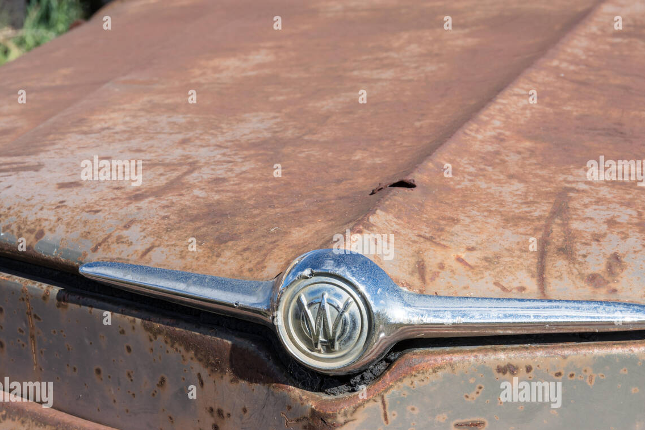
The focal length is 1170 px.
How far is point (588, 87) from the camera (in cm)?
124.2
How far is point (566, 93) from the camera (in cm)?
122.4
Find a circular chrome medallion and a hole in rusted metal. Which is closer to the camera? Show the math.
Circular chrome medallion: at (323, 322), depth ≈ 87.7 cm
Hole in rusted metal: at (396, 186), depth ≈ 100.6 cm
Depths: 87.7 < 100.6
Closer: circular chrome medallion
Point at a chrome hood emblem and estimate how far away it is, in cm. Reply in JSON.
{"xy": [367, 307], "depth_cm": 87.7}
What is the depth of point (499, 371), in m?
0.910
